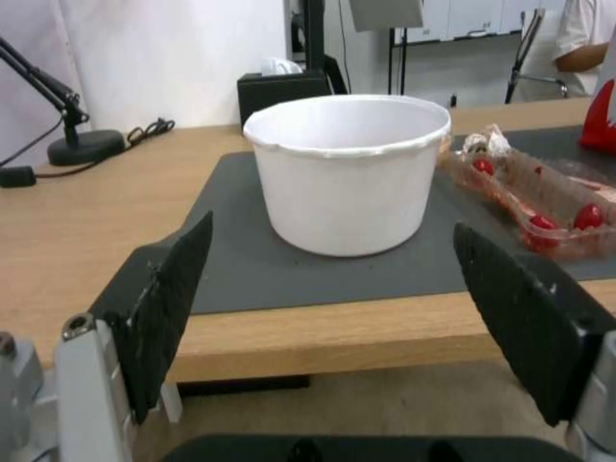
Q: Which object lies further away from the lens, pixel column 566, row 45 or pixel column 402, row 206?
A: pixel column 566, row 45
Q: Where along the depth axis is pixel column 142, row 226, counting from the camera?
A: 39.5 centimeters
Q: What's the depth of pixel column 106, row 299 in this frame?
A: 8.1 centimeters
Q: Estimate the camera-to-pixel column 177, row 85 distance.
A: 78.6 centimeters
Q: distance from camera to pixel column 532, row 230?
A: 28.0 centimeters
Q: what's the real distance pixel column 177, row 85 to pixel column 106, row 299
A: 80.9 centimeters
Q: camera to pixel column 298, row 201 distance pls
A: 28.7 centimeters
